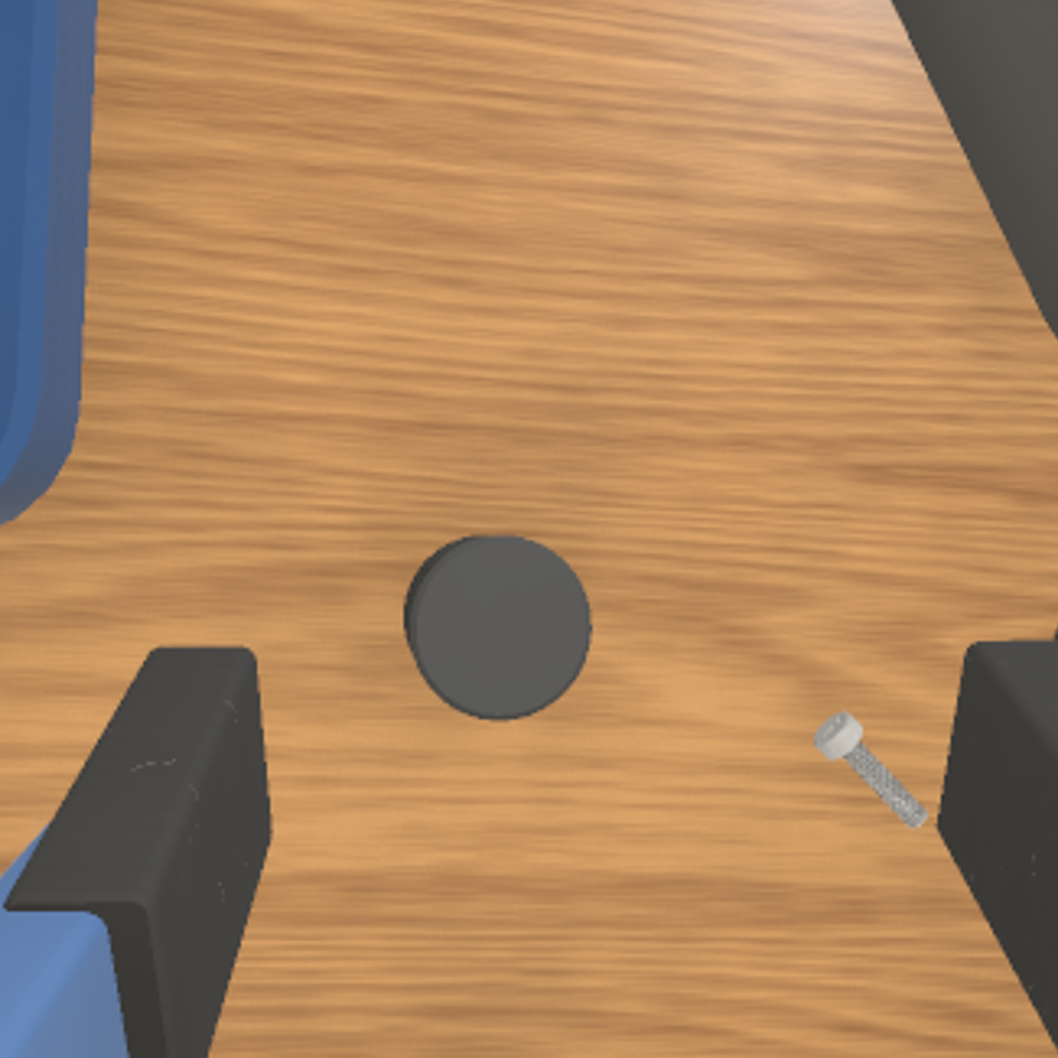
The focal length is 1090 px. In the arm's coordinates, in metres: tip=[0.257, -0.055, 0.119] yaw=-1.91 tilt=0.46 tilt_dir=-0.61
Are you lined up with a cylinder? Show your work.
Cylinder: pixel (496, 626)
Spot straight below the gripper: (482, 635)
Gap right in the image ≈ 0.003 m
Gap up in the image ≈ 0.002 m
Image right, in the arm's axes = (cos(yaw), sin(yaw)) = (cos(-1.91), sin(-1.91)) = (-0.333, -0.943)
Image up, in the arm's axes = (-sin(yaw), cos(yaw)) = (0.943, -0.333)
Move = gap right × image right + gap up × image up = 0.003 × (-0.333, -0.943) + 0.002 × (0.943, -0.333) = (0.001, -0.003) m
New position = tip + move = (0.257, -0.055) + (0.001, -0.003) = (0.258, -0.058) m
Distance to move = √(0.001² + (-0.003)²) = 0.003 m
Lined up (within 0.02 m)? 0.003 < 0.02, so yes
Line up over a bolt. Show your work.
Bolt: pixel (867, 766)
Spot straight below the gripper: (482, 635)
Gap right in the image ≈ 0.095 m
Gap up in the image ≈ -0.035 m
Image right, in the arm's axes = (cos(yaw), sin(yaw)) = (cos(-1.91), sin(-1.91)) = (-0.333, -0.943)
Image up, in the arm's axes = (-sin(yaw), cos(yaw)) = (0.943, -0.333)
Move = gap right × image right + gap up × image up = 0.095 × (-0.333, -0.943) + (-0.035) × (0.943, -0.333) = (-0.065, -0.078) m
New position = tip + move = (0.257, -0.055) + (-0.065, -0.078) = (0.192, -0.133) m
Distance to move = √((-0.065)² + (-0.078)²) = 0.102 m
Already lined up (within 0.02 m)? 0.102 ≥ 0.02, so no
